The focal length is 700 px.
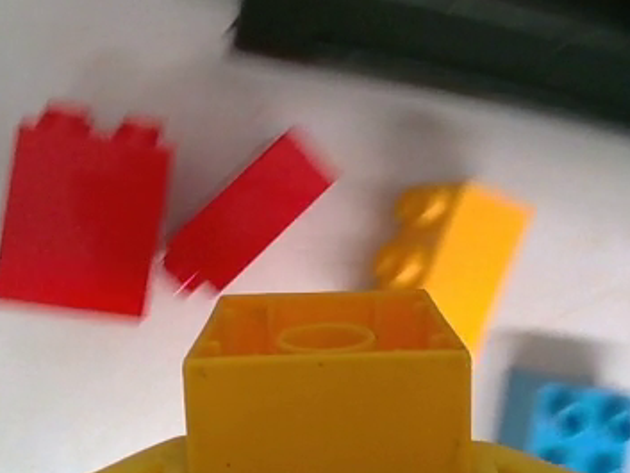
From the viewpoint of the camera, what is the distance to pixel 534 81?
0.536 ft

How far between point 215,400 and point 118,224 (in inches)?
3.15

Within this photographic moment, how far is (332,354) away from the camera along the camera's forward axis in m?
0.08

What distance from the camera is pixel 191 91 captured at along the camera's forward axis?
0.18 meters

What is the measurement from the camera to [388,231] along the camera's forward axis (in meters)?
0.19

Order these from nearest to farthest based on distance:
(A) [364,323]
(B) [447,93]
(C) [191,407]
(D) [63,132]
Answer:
(C) [191,407] < (A) [364,323] < (D) [63,132] < (B) [447,93]

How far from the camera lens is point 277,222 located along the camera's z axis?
0.15 m

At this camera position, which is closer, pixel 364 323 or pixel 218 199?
pixel 364 323

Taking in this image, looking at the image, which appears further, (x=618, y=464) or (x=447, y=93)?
(x=618, y=464)

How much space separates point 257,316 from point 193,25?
0.325 ft

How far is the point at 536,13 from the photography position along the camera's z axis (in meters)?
0.15

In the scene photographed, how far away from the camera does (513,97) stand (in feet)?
0.54

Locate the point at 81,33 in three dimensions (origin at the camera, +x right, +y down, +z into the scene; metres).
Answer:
(-0.058, -0.050, 0.172)

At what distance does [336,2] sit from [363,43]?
0.01m

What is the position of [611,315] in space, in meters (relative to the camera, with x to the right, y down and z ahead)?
(0.089, 0.023, 0.209)

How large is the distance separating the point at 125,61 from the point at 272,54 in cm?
4.4

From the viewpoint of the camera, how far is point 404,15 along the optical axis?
0.15 metres

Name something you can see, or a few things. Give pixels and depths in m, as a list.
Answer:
- yellow brick (327, 436): 0.075 m
- containers (466, 43): 0.156 m
